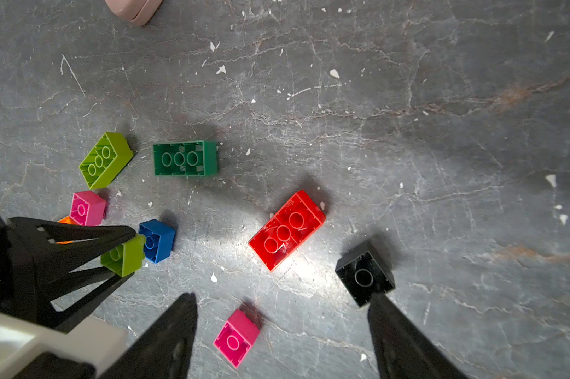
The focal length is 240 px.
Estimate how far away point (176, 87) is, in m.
0.259
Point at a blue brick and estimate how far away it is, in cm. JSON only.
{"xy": [158, 232], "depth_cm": 25.4}
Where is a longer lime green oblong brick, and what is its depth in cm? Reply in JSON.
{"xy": [111, 153], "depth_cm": 27.4}
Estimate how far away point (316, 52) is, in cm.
20.6
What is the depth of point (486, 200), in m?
0.172
